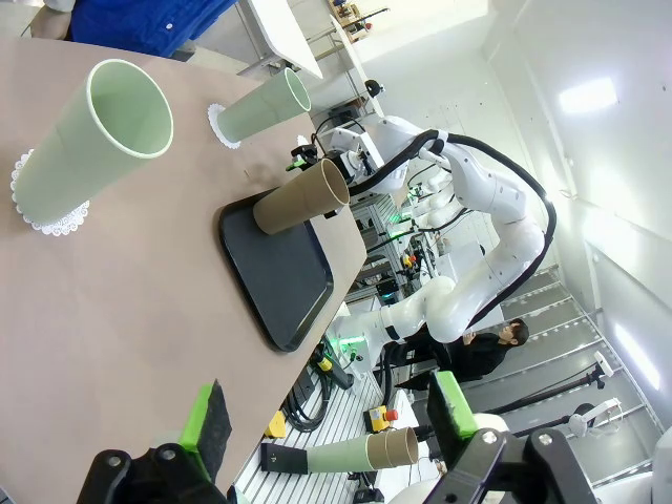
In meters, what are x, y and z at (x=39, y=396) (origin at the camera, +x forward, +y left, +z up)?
(0.231, 0.244, -0.115)

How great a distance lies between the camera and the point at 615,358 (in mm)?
3253

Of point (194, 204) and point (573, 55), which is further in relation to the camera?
point (573, 55)

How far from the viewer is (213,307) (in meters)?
0.486

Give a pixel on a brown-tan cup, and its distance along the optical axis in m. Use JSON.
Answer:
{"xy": [302, 197], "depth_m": 0.612}

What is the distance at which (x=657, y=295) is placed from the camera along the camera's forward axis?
2.580 m

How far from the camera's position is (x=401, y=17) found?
3.650 metres

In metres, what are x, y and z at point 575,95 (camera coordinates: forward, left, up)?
(2.922, -2.322, 1.565)

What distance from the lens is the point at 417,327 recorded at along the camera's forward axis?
110.3cm

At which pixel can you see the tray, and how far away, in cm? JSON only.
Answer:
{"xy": [278, 273], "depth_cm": 66.9}

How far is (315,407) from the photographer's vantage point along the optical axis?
90.9 centimetres

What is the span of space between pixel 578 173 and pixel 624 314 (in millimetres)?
1654

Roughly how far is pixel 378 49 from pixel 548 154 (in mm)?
2389

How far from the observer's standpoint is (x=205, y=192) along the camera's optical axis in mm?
546

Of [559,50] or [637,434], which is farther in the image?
[559,50]

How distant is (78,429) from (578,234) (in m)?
4.965

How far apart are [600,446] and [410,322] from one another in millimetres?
2816

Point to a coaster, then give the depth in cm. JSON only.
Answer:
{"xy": [212, 120], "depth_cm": 62.0}

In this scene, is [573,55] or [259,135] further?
[573,55]

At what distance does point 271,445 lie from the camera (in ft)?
2.249
